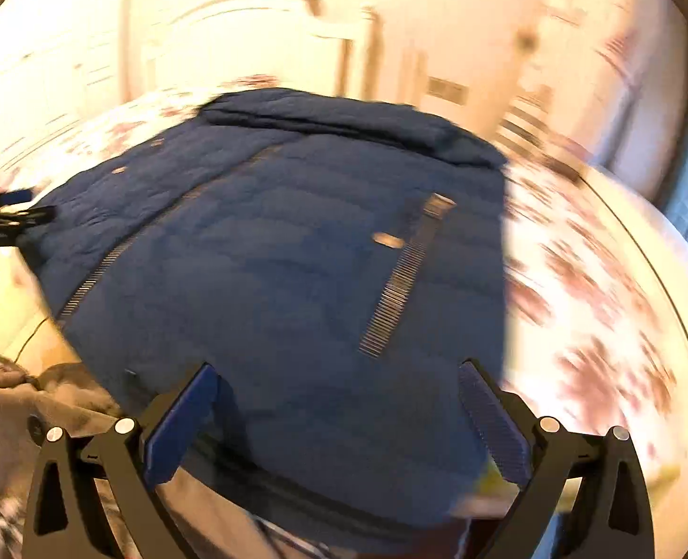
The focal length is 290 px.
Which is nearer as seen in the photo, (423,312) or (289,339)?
(289,339)

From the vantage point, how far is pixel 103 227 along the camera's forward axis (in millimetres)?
178

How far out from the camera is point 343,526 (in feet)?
0.274

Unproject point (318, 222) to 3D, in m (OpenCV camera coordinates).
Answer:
(-0.017, -0.039, 0.194)

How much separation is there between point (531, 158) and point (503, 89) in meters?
0.433

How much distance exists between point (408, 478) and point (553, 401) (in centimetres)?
11.3

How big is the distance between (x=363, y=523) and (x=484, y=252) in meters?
0.186

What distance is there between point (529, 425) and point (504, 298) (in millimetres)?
114

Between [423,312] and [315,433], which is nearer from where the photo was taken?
[315,433]

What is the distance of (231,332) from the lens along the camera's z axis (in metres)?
0.129

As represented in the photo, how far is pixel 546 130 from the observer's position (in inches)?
26.58

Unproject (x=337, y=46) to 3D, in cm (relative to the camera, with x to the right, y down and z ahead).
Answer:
(-2.5, -102.4, 96.9)

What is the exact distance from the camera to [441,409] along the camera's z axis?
115 mm

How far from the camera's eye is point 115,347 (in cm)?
11.9

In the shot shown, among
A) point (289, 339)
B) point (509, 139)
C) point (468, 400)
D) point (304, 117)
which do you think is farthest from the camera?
point (509, 139)

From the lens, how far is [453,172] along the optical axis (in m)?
0.288

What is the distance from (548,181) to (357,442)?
0.584 meters

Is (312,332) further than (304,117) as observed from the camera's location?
No

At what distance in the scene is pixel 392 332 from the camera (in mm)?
139

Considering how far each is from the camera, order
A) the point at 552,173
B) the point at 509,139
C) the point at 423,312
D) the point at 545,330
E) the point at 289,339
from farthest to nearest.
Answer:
the point at 509,139 > the point at 552,173 > the point at 545,330 > the point at 423,312 > the point at 289,339

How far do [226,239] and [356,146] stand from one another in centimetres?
21.5

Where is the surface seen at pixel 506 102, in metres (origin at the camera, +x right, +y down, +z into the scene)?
(0.699, -0.758, 0.927)

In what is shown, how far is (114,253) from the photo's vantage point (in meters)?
0.161
